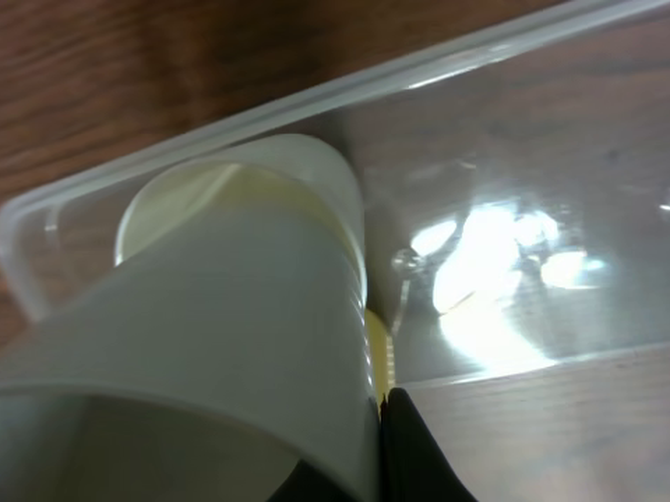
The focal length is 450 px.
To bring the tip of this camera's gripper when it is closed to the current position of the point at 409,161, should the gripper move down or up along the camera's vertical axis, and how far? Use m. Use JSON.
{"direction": "up", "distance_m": 0.074}

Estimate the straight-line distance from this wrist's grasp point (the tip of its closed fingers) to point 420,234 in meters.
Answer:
0.131

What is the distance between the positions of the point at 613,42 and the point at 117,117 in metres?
0.214

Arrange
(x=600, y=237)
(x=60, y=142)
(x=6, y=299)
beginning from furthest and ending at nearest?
1. (x=6, y=299)
2. (x=60, y=142)
3. (x=600, y=237)

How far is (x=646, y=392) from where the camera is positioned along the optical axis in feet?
0.753

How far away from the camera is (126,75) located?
208 millimetres

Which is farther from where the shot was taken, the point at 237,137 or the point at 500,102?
the point at 237,137

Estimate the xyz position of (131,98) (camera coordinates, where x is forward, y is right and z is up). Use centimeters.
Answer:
(21.2, -9.2, 6.9)

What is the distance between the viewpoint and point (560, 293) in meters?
0.214

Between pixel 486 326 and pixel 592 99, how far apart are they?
117mm

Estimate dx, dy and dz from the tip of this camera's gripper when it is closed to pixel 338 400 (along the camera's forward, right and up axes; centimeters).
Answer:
(-1.8, -0.5, 0.8)

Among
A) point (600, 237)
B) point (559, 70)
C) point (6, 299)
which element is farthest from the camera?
point (6, 299)

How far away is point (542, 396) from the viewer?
243 millimetres

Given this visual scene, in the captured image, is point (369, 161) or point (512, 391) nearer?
point (369, 161)

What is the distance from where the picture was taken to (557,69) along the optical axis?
6.75 inches

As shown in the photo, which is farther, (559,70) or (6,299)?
(6,299)

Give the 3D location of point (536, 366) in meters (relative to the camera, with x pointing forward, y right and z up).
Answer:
(0.235, 0.108, -0.062)

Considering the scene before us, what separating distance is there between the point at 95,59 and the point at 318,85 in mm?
101

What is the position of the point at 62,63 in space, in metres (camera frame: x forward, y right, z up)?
(0.211, -0.122, 0.084)

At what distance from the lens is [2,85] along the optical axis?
0.221m

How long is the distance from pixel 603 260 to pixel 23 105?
283 mm

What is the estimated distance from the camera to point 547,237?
20.2 centimetres

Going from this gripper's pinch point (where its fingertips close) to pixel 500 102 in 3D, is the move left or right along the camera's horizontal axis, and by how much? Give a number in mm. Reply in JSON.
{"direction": "right", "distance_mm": 62}

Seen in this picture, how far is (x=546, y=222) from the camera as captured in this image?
19.9 cm

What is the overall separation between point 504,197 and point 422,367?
0.106 meters

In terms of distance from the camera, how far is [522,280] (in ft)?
0.704
